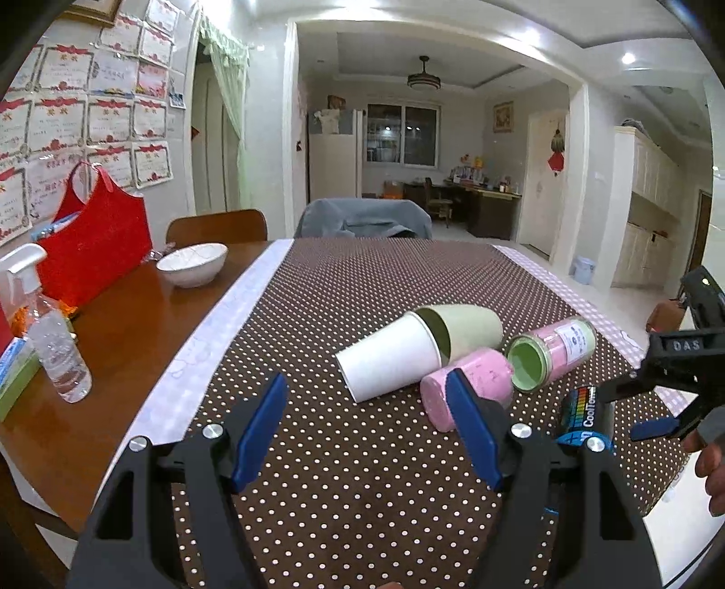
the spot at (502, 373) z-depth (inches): 8.4
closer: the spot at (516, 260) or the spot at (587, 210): spot at (516, 260)
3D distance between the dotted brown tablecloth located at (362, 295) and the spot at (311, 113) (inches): 148.7
